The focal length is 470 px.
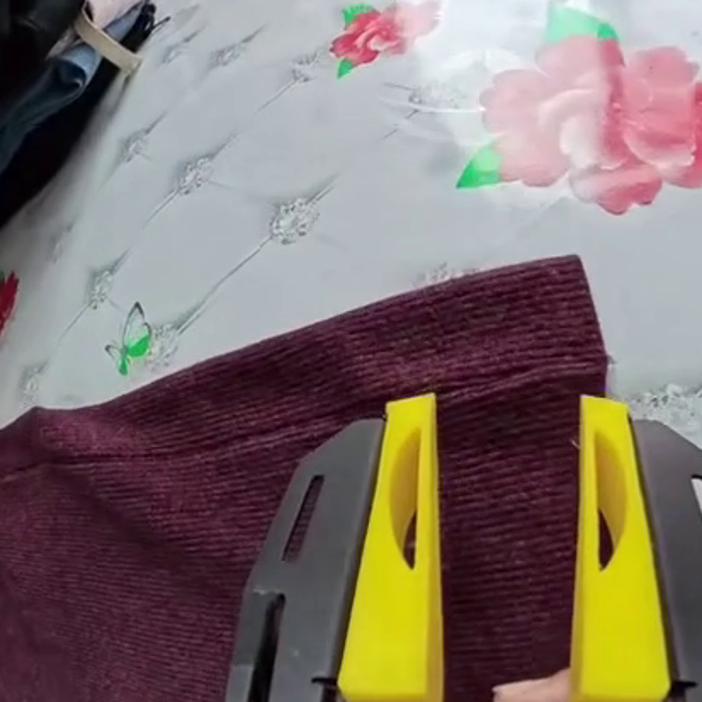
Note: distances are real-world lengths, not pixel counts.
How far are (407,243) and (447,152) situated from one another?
0.063 m

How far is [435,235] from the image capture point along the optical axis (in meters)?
0.249

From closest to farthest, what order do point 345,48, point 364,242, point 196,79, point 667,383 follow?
point 667,383 → point 364,242 → point 345,48 → point 196,79

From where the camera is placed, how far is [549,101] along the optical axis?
24.6 centimetres

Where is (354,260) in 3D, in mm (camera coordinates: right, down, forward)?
(1, -50, 268)

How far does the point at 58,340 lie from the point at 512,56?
0.421m

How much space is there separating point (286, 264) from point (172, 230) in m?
0.126

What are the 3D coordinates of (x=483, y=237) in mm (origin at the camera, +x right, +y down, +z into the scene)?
(66, -60, 236)

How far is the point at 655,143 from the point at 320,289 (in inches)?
7.94

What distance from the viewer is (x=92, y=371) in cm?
35.9

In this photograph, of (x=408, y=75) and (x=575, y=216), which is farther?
(x=408, y=75)

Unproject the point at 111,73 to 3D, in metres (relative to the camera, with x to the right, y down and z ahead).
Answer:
(-0.309, -0.336, 0.516)

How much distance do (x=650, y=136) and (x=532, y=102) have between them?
0.072m

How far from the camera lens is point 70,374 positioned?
37.6cm

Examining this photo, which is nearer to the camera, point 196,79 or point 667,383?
point 667,383

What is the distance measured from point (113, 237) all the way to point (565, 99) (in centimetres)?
36.7

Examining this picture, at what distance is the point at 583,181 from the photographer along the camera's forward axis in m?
0.221

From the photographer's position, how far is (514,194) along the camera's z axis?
23.6 centimetres

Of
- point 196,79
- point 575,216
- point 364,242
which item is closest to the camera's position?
point 575,216

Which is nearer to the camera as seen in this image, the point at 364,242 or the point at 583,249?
the point at 583,249

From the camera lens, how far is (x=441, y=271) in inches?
9.48

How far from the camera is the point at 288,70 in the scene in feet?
1.185

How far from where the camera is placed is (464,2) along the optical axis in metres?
0.306
